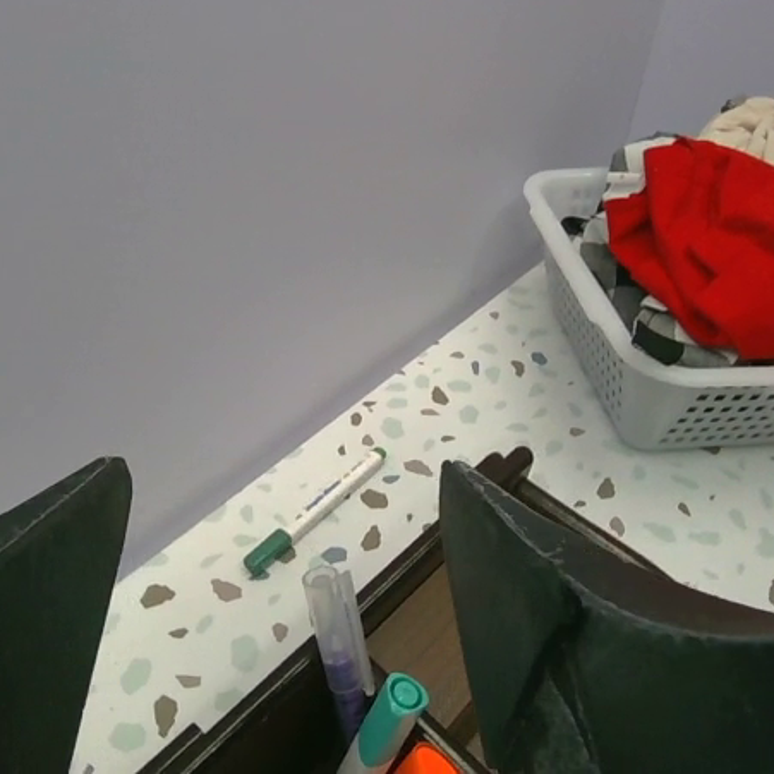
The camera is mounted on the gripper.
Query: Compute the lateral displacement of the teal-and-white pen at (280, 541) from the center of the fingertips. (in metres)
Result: 0.015 left
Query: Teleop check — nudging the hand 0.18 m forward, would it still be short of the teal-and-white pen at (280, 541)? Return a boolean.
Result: False
